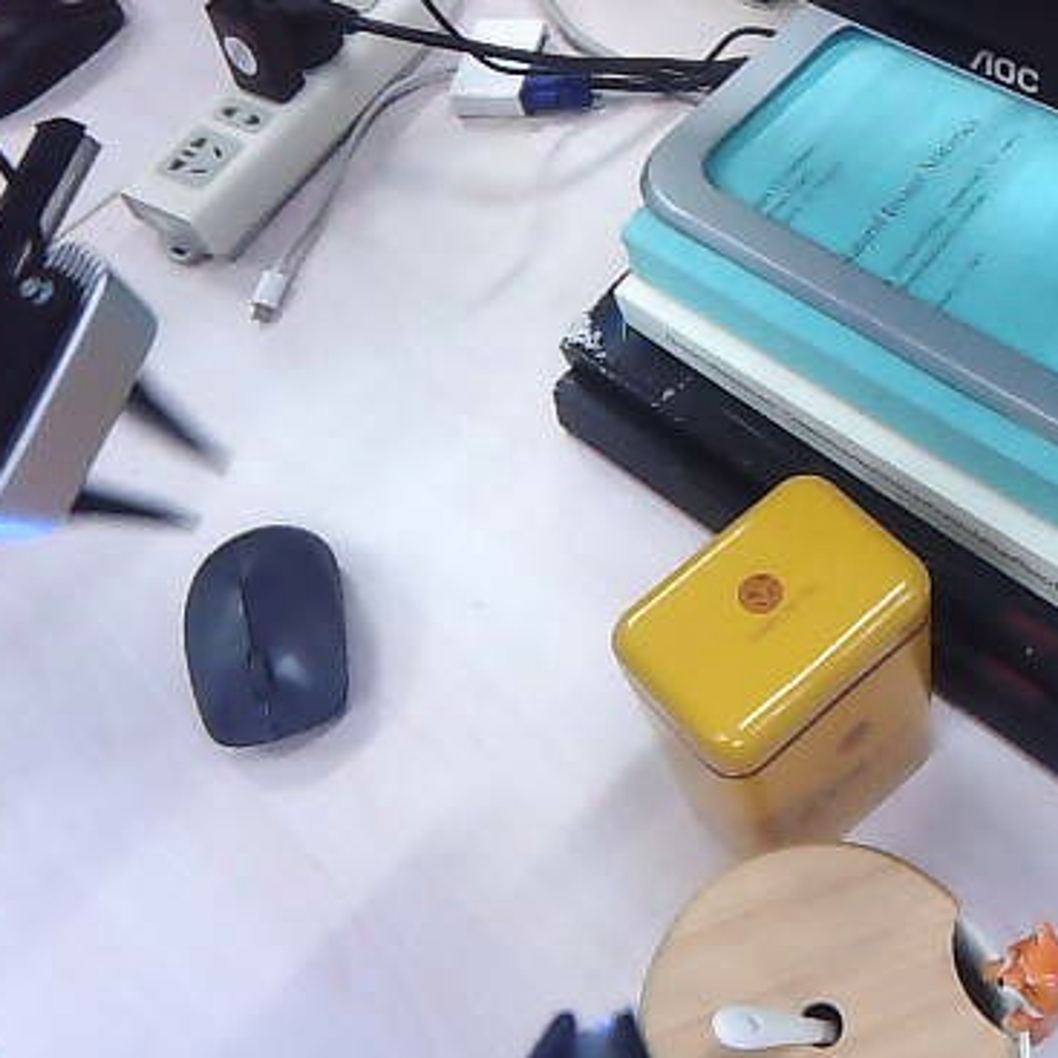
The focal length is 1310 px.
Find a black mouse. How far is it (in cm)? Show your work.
Pixel: (266, 609)
Endpoints: (185, 642), (345, 628)
Apparent span = sqrt((345 - 185)^2 + (642 - 628)^2) = 161 px
Real span: about 6.2 cm
Depth = focal length * real span / apparent span = 1310 * 6.2 / 161 = 50.4 cm
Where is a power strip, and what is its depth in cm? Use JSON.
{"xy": [232, 168], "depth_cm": 64.7}
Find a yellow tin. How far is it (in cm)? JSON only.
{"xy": [776, 652], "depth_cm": 36.6}
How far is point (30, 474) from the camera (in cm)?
33.1
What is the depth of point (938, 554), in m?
0.472
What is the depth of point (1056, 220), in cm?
47.5
